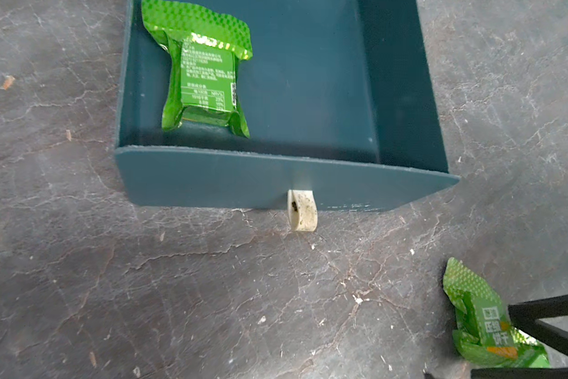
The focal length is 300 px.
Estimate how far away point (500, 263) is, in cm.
27.8
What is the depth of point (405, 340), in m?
0.222
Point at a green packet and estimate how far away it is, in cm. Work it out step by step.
Location: (203, 38)
Endpoints: (193, 120), (197, 5)
Apparent size = √((197 - 193)² + (120 - 5)²) = 115 px
Physical size ≈ 7.3 cm
Distance from the camera = focal length · physical size / apparent size = 300 · 7.3 / 115 = 19.0 cm
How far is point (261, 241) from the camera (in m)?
0.198
